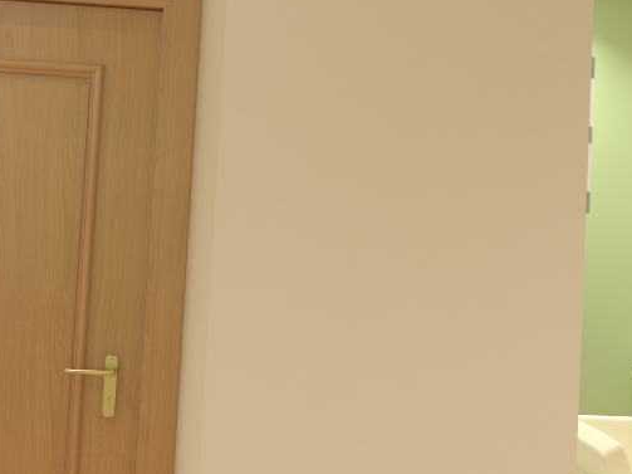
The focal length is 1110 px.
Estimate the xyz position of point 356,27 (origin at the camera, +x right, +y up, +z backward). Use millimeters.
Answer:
(106, 550, -2906)

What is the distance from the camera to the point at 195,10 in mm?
2871

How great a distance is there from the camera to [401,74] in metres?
2.91

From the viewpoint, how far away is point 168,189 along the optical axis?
112 inches

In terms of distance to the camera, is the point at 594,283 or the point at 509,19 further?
the point at 594,283

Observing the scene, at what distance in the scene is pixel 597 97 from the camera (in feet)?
23.3

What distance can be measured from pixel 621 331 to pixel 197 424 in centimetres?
476

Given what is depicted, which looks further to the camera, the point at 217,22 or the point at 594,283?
the point at 594,283

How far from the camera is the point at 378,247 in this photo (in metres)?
2.89

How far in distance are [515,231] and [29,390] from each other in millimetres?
1303

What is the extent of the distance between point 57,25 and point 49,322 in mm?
755

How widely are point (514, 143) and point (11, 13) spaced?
134 centimetres

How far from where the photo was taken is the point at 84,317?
2.86 metres

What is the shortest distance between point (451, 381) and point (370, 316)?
0.89 feet

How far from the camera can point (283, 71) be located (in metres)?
2.89

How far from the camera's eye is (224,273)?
2.87 m

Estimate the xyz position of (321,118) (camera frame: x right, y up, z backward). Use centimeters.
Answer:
(1, 31, -289)

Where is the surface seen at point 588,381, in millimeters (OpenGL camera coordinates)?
(1737, -921, -7027)

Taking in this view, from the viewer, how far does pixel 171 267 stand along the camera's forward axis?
285cm

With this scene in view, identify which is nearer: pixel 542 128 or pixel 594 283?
pixel 542 128

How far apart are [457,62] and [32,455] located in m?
1.48
